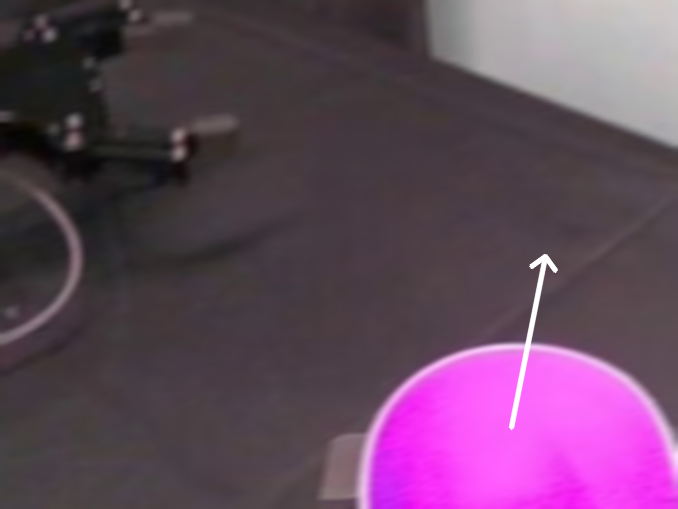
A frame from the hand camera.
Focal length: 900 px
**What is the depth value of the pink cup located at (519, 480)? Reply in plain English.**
Around 0.186 metres.

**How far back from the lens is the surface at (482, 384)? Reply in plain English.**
Approximately 0.180 metres.

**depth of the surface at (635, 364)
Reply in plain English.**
Looks like 0.380 metres.

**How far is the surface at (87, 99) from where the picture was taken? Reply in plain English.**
Roughly 0.402 metres.

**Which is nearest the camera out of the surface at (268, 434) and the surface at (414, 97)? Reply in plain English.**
The surface at (268, 434), I think.

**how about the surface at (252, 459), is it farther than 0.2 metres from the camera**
yep

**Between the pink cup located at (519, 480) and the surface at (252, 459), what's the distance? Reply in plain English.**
That's roughly 0.192 metres.

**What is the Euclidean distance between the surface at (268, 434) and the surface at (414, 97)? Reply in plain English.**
It's about 0.325 metres.

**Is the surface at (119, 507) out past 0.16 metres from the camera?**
yep

